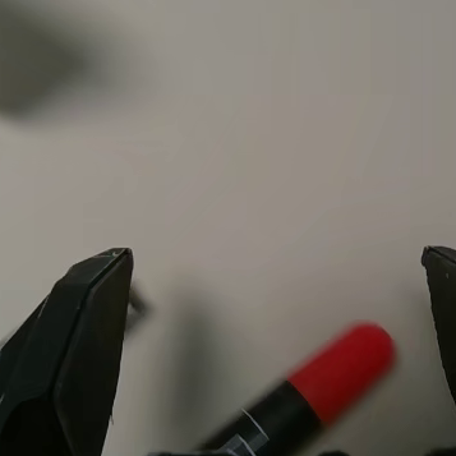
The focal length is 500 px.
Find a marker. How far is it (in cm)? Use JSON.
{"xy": [325, 387], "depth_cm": 13.2}
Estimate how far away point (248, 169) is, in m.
0.17
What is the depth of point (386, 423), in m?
0.14
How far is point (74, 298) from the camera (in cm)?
9.1
